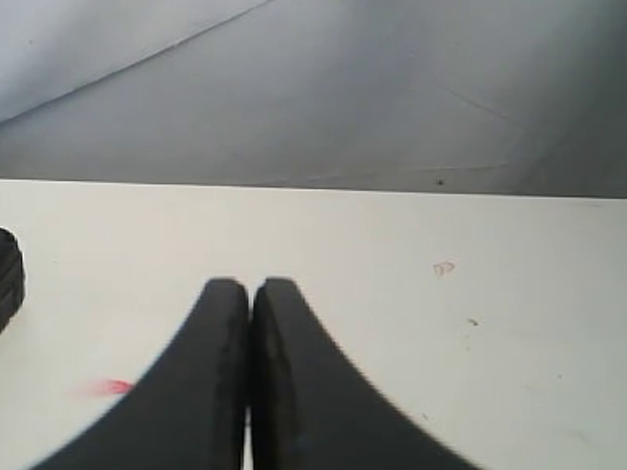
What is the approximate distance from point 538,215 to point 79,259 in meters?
0.377

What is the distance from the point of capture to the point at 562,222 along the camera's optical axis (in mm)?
674

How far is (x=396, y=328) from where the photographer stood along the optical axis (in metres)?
0.532

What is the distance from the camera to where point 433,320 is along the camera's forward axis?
542 mm

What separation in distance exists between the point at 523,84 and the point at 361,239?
15.57 inches

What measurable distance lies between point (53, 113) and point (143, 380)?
0.976m

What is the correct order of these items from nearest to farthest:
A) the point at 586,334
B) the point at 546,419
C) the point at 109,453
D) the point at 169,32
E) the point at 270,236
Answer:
the point at 109,453
the point at 546,419
the point at 586,334
the point at 270,236
the point at 169,32

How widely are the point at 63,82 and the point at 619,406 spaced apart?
0.743 meters

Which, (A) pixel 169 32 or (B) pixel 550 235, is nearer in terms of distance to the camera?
(B) pixel 550 235

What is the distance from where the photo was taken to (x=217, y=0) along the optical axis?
0.892 m

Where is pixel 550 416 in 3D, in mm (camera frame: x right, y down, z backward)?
(128, 98, -462)

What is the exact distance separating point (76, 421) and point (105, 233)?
0.752 ft

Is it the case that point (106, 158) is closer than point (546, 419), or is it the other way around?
point (546, 419)

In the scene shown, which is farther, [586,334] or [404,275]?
[404,275]

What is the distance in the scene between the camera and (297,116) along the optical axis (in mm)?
968

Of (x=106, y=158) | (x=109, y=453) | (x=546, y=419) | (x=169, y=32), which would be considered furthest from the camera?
(x=106, y=158)

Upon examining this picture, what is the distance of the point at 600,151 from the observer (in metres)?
0.969

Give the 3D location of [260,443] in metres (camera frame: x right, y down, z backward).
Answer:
(-0.007, 0.026, -0.102)

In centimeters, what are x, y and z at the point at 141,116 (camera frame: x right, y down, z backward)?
(-21.8, -15.0, -98.5)

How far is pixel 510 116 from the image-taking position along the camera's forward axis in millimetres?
951

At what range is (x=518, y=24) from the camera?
2.940ft

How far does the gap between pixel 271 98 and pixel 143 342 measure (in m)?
0.510

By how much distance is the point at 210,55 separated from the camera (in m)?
0.934
